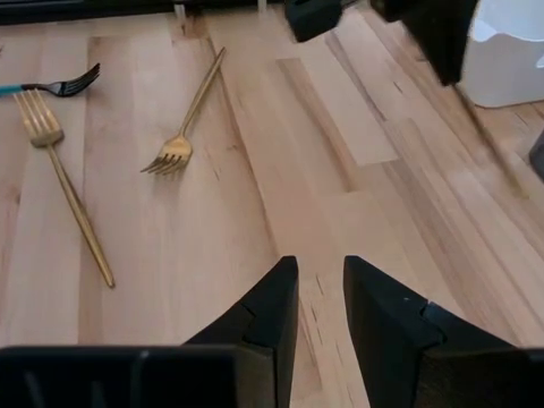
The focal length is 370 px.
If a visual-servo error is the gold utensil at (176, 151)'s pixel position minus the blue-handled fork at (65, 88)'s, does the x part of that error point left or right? Right
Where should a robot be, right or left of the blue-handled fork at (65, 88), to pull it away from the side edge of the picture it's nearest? Right
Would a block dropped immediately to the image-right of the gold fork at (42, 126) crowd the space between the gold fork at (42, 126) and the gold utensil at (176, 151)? Yes
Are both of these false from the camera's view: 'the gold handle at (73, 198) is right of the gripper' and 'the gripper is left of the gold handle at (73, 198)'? Yes
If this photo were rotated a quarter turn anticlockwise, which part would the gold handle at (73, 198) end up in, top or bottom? Bottom
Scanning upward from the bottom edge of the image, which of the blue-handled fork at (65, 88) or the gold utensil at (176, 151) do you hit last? The blue-handled fork
